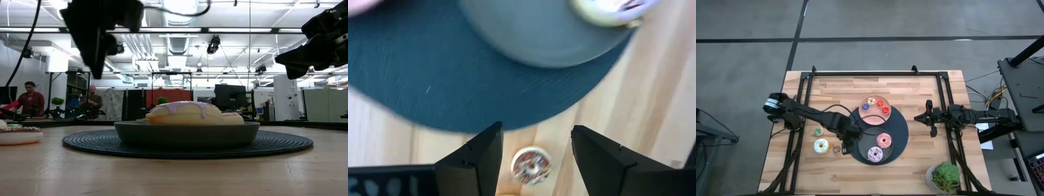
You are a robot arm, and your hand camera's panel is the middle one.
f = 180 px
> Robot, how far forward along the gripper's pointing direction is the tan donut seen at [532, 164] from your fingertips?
7.4 centimetres.
